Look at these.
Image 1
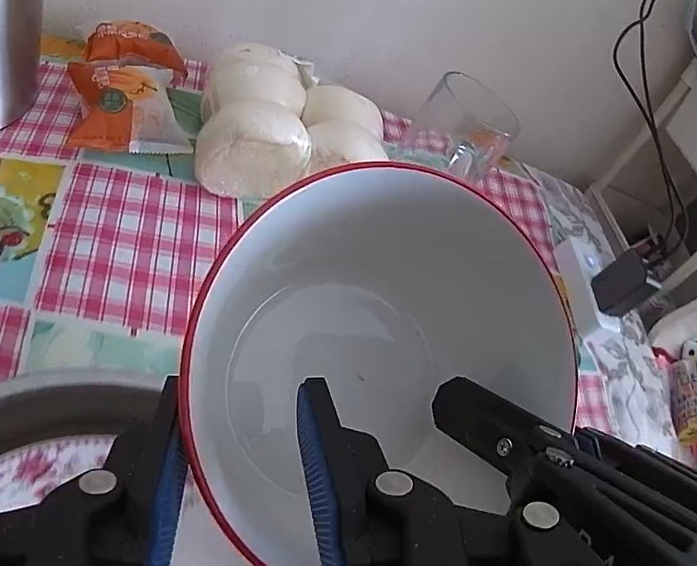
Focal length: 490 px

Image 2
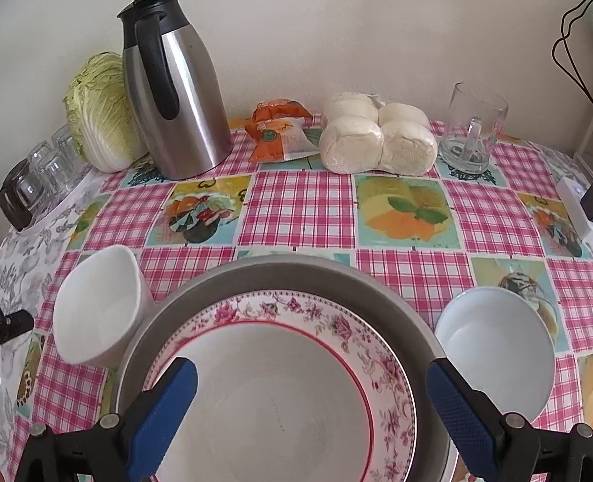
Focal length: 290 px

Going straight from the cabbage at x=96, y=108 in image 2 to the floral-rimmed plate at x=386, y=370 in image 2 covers 0.477m.
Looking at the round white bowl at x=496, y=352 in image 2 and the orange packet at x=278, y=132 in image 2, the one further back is the orange packet.
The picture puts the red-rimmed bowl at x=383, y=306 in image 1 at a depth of 0.170m.
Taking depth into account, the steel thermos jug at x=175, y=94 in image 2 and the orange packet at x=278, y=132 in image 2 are 0.145m apart.
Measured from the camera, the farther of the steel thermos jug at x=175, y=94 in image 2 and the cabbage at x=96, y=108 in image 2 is the cabbage.
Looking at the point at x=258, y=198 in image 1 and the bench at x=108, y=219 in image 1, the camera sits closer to the bench at x=108, y=219 in image 1.
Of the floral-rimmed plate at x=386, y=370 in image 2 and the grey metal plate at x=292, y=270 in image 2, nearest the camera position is the floral-rimmed plate.
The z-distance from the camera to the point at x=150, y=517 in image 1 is 0.070m.
